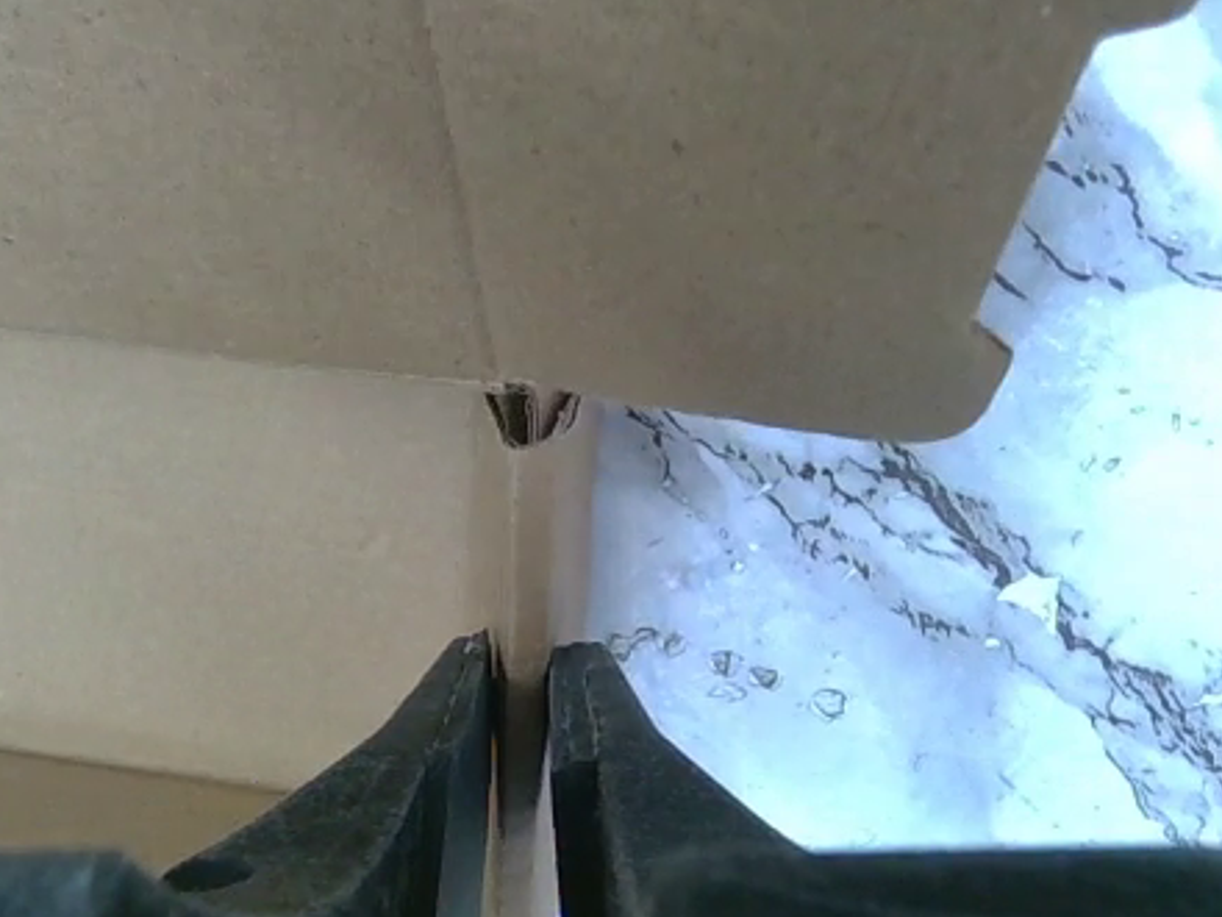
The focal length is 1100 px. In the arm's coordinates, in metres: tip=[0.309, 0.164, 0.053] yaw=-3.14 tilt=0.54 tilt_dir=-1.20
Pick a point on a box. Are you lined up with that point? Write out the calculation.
Box: pixel (184, 237)
Where the gripper would land: (524, 656)
Offset right in the picture ≈ -0.030 m
Offset up in the picture ≈ 0.058 m
Picture right, in the arm's axes = (cos(yaw), sin(yaw)) = (cos(-3.14), sin(-3.14)) = (-1.000, -0.002)
Picture up, in the arm's axes = (-sin(yaw), cos(yaw)) = (0.002, -1.000)
Move = offset right * picture right + offset up * picture up = -0.030 * (-1.000, -0.002) + 0.058 * (0.002, -1.000) = (0.030, -0.058) m
Target = tip + move = (0.309, 0.164) + (0.030, -0.058) = (0.339, 0.106) m
Distance to move = sqrt(0.030^2 + (-0.058)^2) = 0.065 m
Lined up (within 0.02 m)? 0.065 >= 0.02, so no
